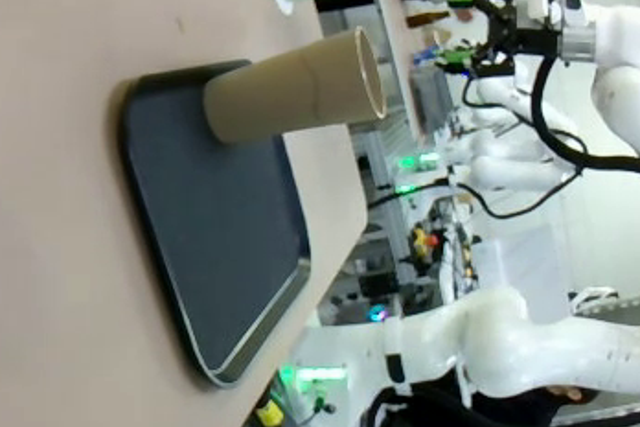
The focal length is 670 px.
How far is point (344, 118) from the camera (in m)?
0.596
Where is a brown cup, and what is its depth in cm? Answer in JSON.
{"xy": [297, 87], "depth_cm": 58.0}
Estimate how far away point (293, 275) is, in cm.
77.0
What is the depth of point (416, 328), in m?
1.065
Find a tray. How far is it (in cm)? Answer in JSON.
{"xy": [214, 227], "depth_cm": 59.9}
